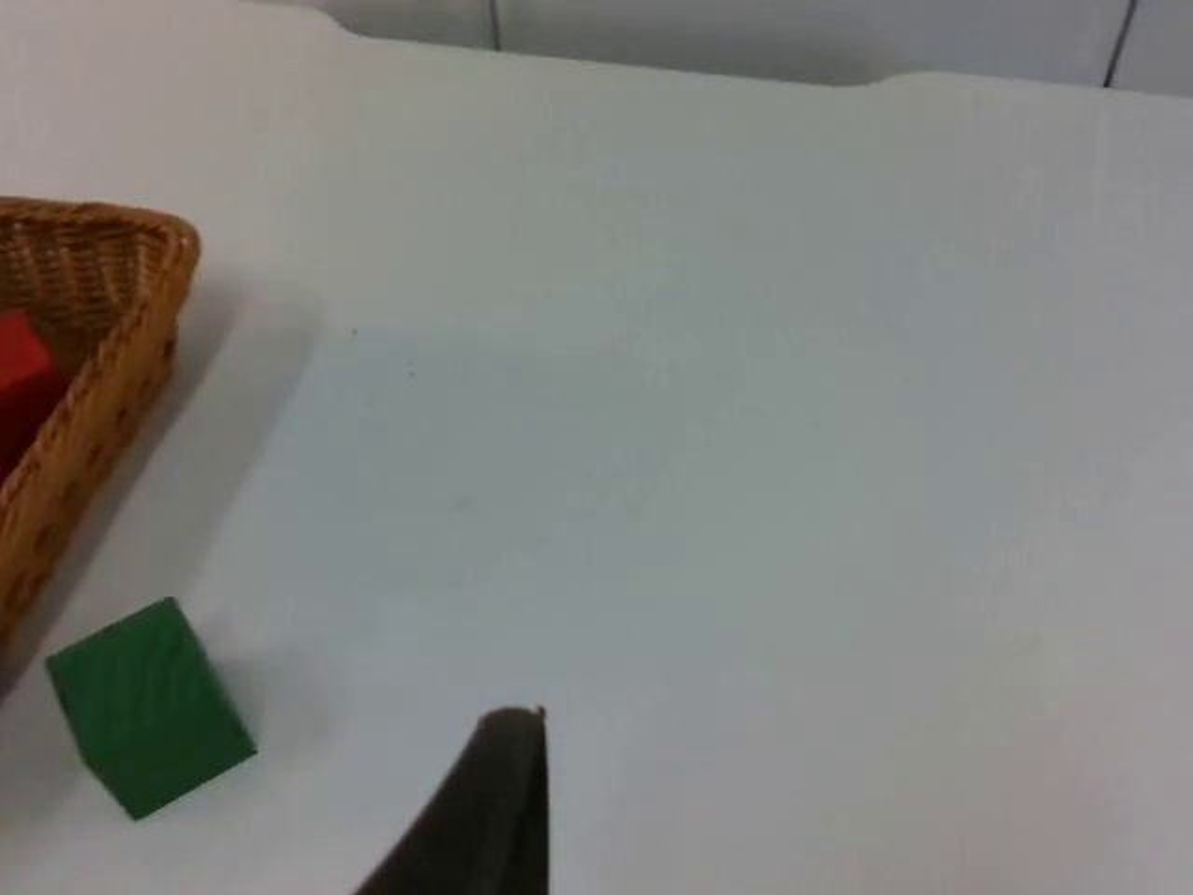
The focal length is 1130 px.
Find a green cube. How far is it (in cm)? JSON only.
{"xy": [151, 716], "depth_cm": 39.6}
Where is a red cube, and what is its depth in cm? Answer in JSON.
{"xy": [30, 377], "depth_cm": 49.3}
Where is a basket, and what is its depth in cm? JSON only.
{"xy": [97, 275], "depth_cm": 57.9}
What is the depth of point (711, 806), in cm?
41.1
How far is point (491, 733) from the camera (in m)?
0.11
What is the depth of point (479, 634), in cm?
46.4
